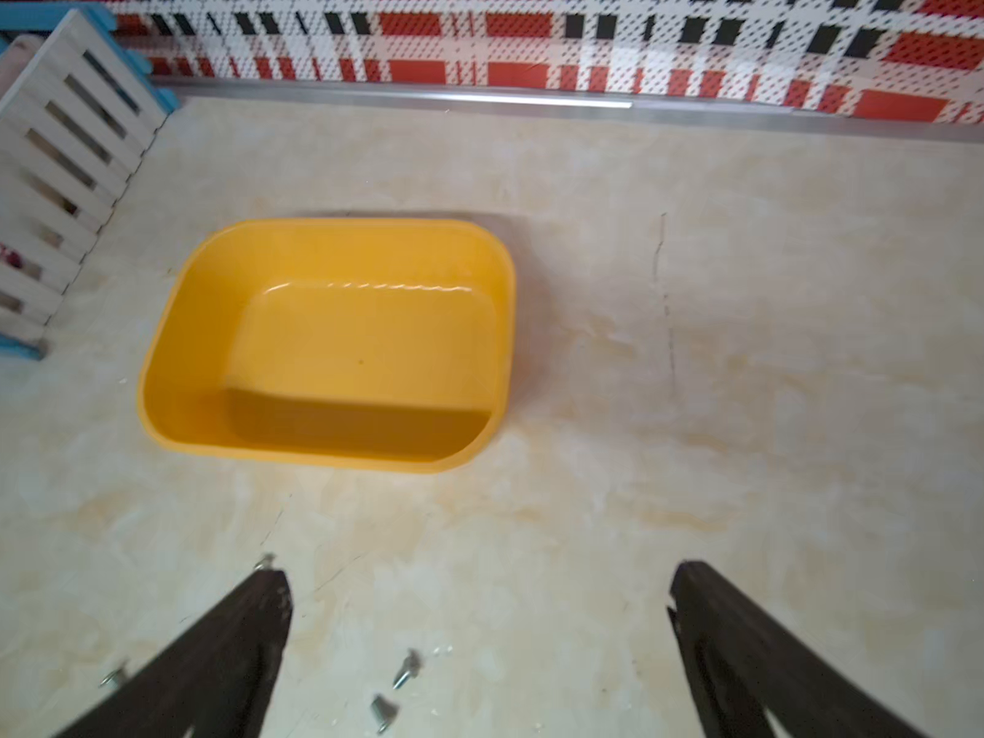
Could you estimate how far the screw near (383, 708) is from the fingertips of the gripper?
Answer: 0.218 meters
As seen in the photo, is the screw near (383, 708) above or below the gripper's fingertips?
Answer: below
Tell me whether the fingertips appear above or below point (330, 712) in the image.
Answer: above
